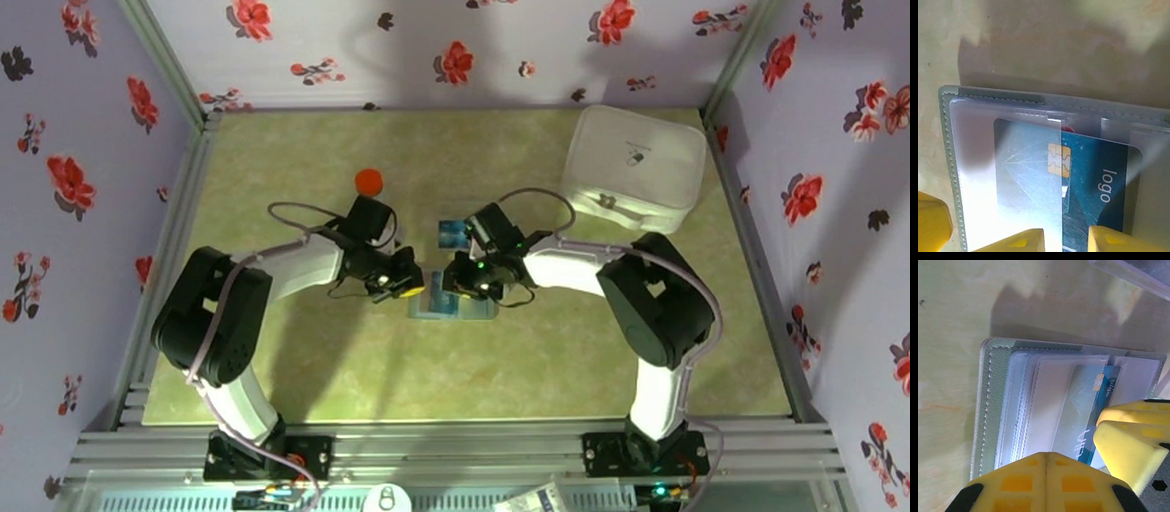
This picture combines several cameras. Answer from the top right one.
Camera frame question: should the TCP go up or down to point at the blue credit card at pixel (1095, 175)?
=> up
